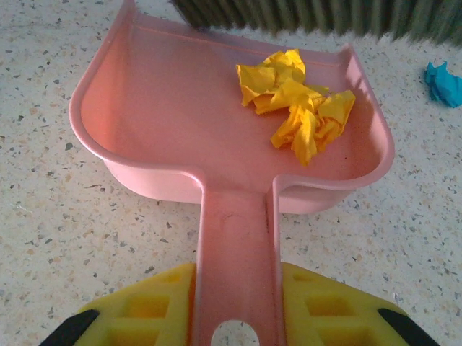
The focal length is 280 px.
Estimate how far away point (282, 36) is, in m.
0.193
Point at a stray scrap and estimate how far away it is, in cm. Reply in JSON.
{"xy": [442, 81], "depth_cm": 19.8}
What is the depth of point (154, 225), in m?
0.135
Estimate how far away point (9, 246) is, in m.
0.120
